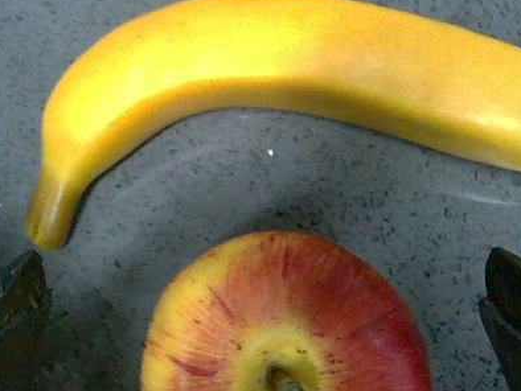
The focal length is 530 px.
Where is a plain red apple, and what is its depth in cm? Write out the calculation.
Pixel: (284, 350)
Edge pixels: (146, 343), (423, 343)
Apparent span = 423 - 146 = 277 px
Actual span ~ 6.0 cm
Depth = focal length * actual span / apparent span = 530 * 6.0 / 277 = 11.5 cm
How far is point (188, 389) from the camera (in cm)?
11.2
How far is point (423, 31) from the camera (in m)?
0.16
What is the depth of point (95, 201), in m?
0.20
